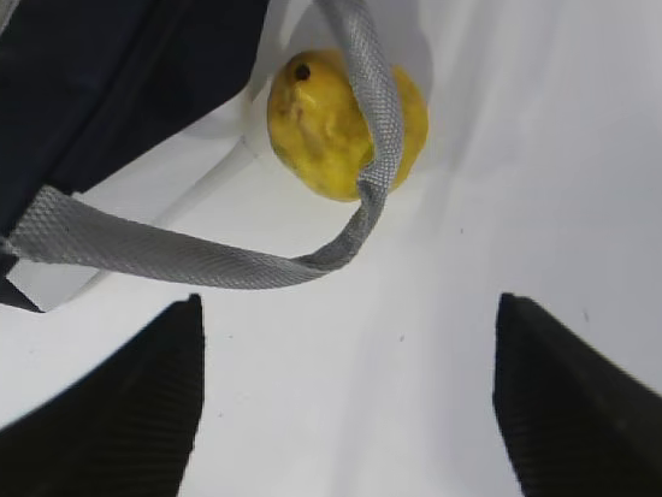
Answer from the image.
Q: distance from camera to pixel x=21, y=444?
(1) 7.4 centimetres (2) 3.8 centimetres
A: (1)
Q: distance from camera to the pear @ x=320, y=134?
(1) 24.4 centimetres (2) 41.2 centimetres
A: (1)
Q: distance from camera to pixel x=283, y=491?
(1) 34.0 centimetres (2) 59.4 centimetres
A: (1)
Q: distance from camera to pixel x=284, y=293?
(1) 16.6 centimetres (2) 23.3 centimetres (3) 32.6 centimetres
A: (3)
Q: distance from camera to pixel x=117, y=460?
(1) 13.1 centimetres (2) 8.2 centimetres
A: (2)
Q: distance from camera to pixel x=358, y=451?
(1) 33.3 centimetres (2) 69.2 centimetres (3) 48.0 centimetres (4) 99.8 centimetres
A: (1)
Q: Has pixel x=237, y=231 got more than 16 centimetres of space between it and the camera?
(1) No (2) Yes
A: (2)
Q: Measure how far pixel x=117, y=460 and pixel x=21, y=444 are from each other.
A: 1.3 centimetres
